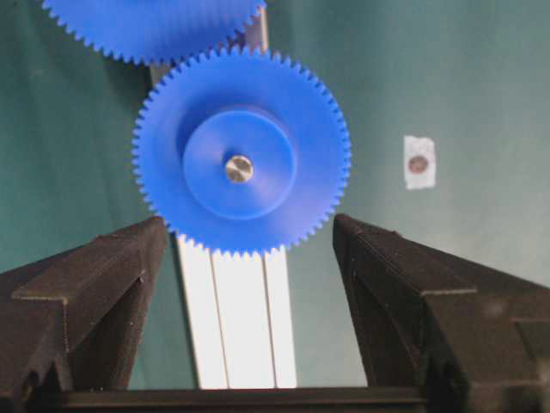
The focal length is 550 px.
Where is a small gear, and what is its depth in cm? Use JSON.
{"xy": [241, 152], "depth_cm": 20.2}
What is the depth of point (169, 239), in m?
0.36
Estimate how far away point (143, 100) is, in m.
0.33
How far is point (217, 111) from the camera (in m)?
0.20
